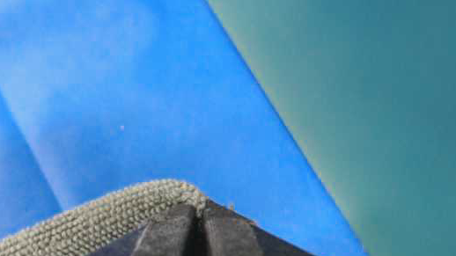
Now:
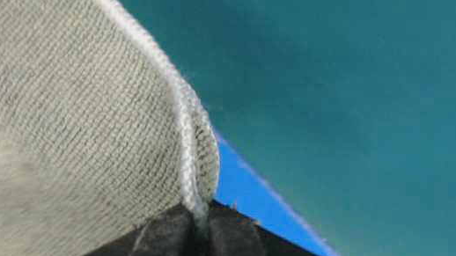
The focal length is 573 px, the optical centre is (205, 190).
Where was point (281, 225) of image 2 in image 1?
out of view
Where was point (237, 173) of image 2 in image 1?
out of view
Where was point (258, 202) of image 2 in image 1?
out of view
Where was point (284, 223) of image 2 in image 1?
out of view
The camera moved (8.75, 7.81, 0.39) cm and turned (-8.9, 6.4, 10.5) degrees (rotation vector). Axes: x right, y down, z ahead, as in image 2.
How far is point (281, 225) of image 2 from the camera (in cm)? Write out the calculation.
Match in image 1: out of view, so can't triangulate
Depth by eye ≈ 28.3 cm
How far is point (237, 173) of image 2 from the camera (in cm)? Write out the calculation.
Match in image 1: out of view, so can't triangulate
Depth by eye ≈ 28.3 cm
